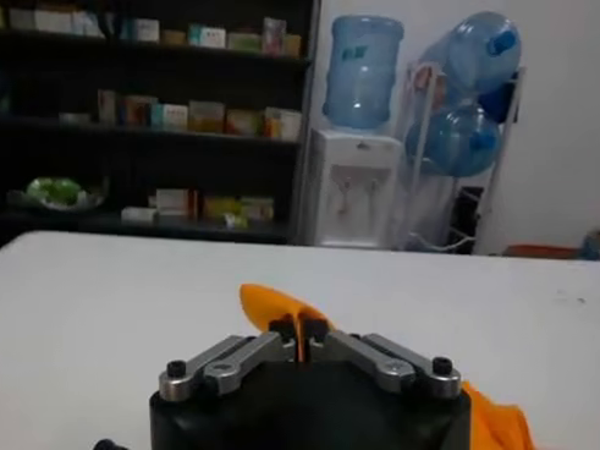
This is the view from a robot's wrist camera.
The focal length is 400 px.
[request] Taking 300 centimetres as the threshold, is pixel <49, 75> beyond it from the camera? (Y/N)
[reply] N.
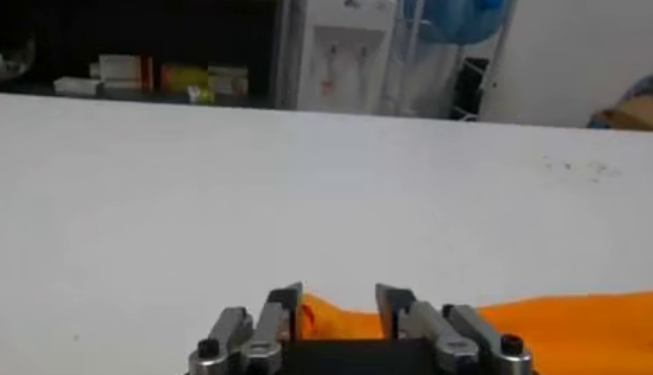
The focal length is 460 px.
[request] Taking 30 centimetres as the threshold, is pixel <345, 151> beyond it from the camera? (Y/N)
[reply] Y.
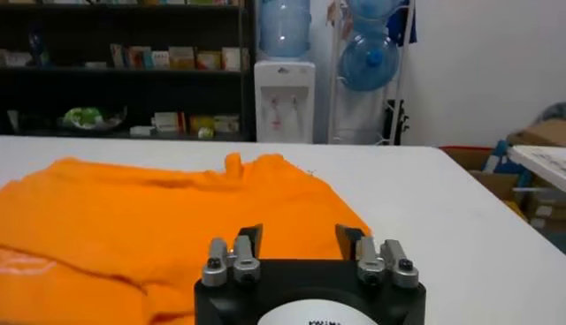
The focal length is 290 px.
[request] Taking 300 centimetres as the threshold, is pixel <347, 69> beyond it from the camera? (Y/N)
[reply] N.
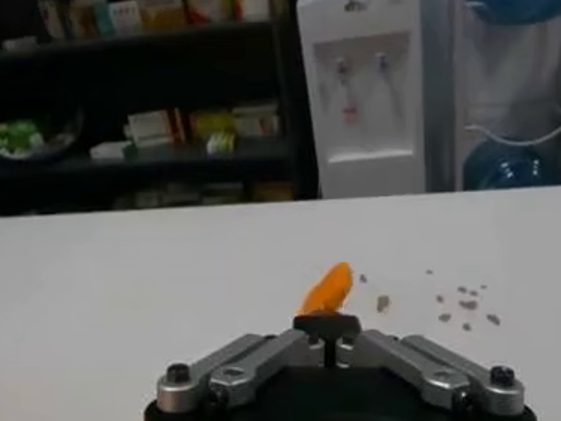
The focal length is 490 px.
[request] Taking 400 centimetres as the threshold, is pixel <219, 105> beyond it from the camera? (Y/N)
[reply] N.
